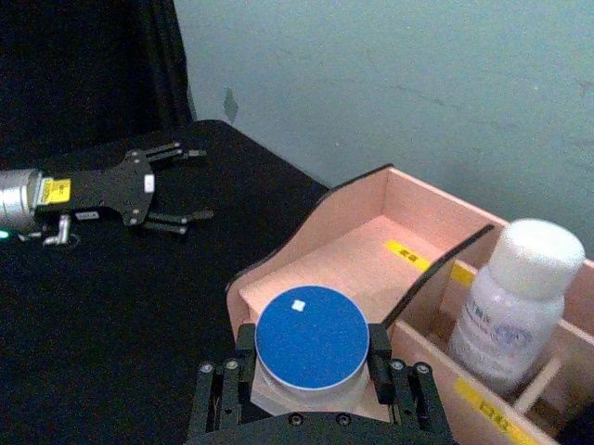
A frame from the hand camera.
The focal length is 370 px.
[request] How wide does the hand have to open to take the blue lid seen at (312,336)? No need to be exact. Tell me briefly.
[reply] Approximately 46 mm.
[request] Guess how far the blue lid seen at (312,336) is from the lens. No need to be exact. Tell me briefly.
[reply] 150 mm or so.
